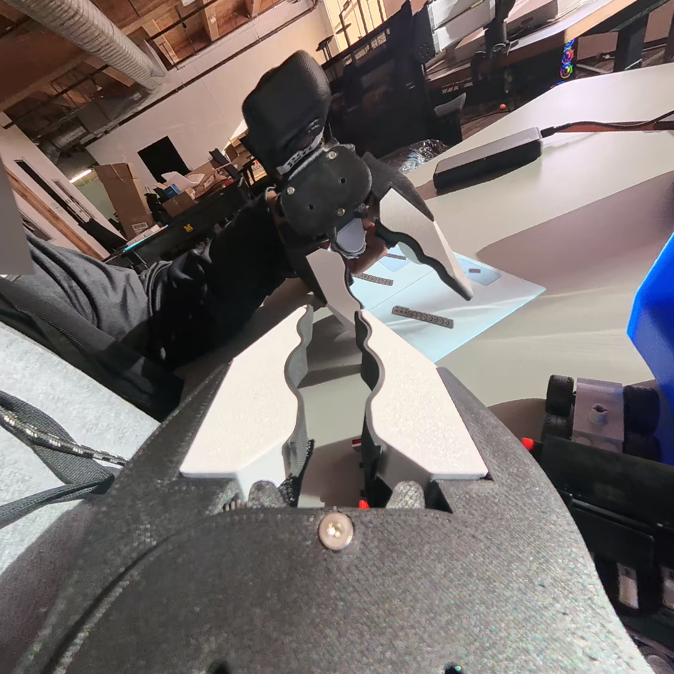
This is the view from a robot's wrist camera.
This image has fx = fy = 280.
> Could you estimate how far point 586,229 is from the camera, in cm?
23.6 cm
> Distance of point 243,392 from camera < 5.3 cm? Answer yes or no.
no
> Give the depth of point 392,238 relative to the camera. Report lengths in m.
0.223 m
